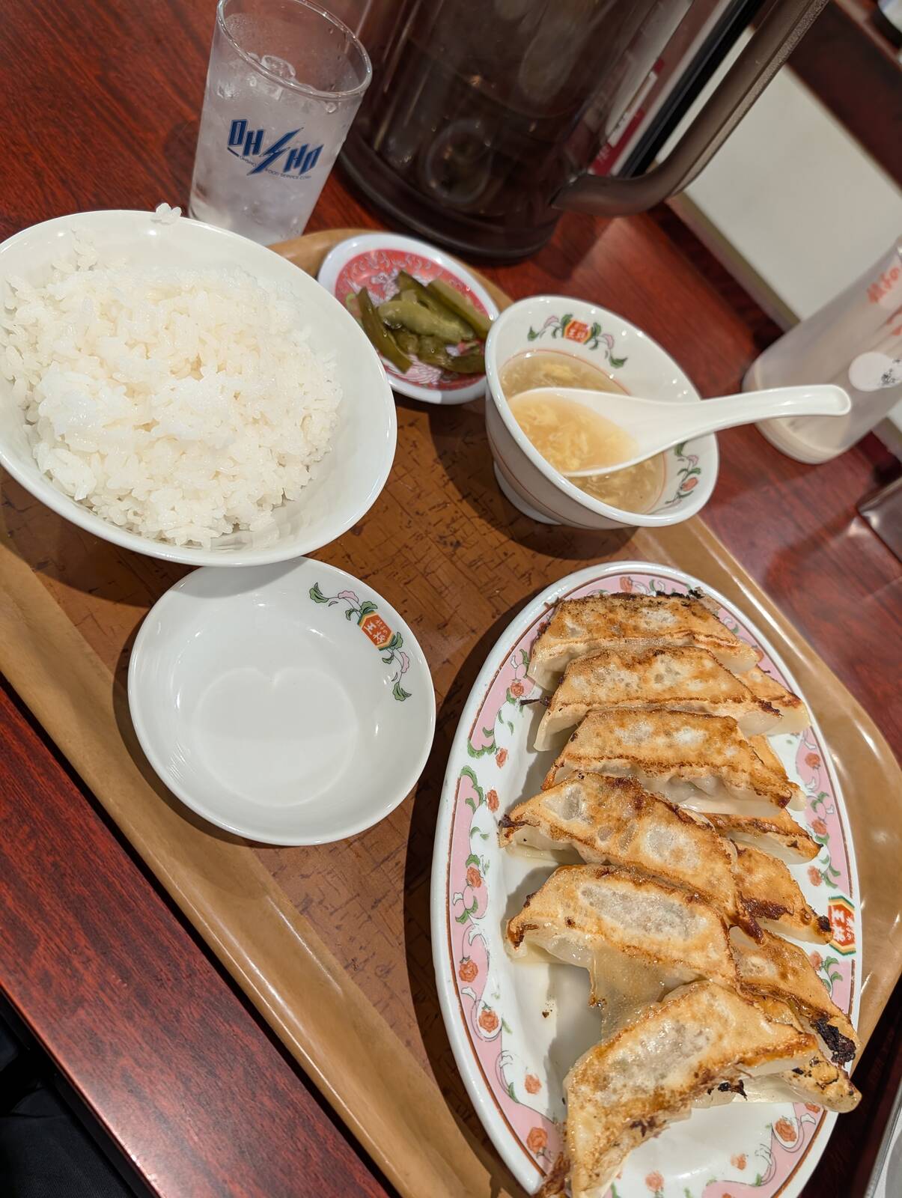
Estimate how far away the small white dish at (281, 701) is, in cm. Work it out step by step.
Edge pixels: (126, 698), (435, 698)
True span: about 10.0 cm
Apparent span = 435 - 126 = 309 px
Focal length: about 830 px
Distance from the camera = focal length * true span / apparent span = 830 * 10.0 / 309 = 26.9 cm
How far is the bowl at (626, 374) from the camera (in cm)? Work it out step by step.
Edge pixels: (487, 437), (716, 437)
True span: about 10.2 cm
Apparent span = 716 - 487 = 229 px
Distance from the camera = focal length * true span / apparent span = 830 * 10.2 / 229 = 37.0 cm
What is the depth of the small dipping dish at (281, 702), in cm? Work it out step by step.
Edge pixels: (128, 702), (436, 702)
True span: about 10.0 cm
Apparent span = 436 - 128 = 308 px
Distance from the camera = focal length * true span / apparent span = 830 * 10.0 / 308 = 26.9 cm
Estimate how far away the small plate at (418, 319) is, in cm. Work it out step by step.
Edge pixels: (362, 234), (476, 399)
True span: about 9.1 cm
Apparent span = sqrt((476 - 362)^2 + (399 - 234)^2) = 201 px
Distance from the camera = focal length * true span / apparent span = 830 * 9.1 / 201 = 37.6 cm
